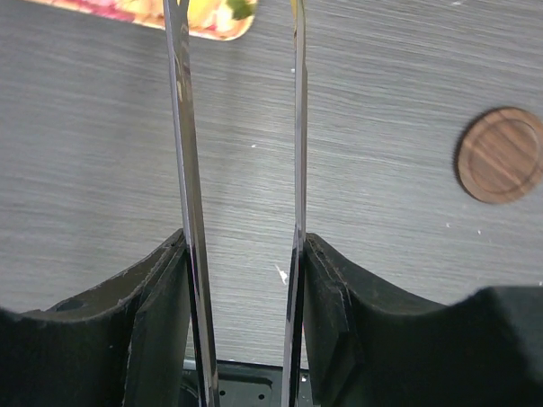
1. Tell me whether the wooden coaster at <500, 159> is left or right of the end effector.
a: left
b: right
b
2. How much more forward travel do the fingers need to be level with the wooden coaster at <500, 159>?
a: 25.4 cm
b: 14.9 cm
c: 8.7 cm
b
